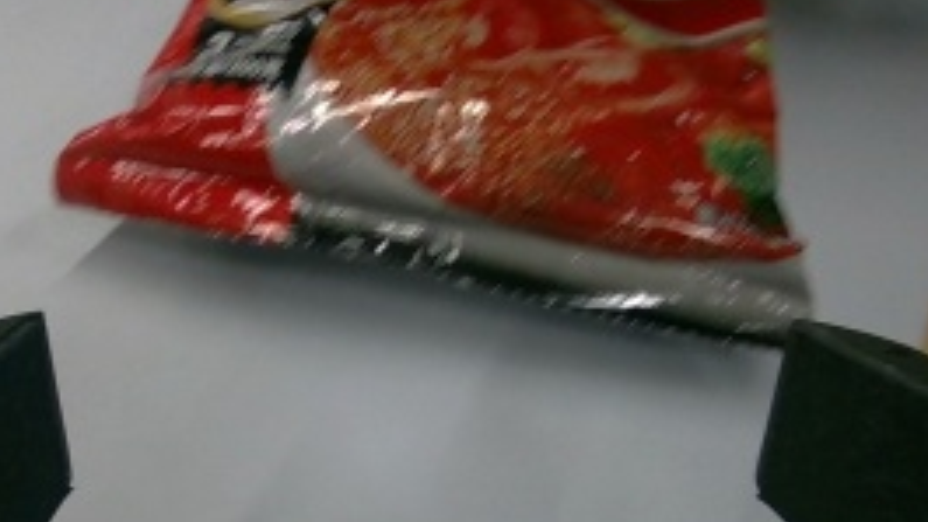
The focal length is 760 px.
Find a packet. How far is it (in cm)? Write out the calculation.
Position in the image: (471, 110)
Edges: (161, 49), (777, 147)
Span in pixels = √((777 - 161)² + (147 - 49)²) = 624 px
Real span ≈ 13.5 cm
Distance = focal length · real span / span in pixels = 760 · 13.5 / 624 = 16.4 cm
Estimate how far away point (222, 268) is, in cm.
17.4
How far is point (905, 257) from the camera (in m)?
0.19
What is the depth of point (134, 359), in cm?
16.0
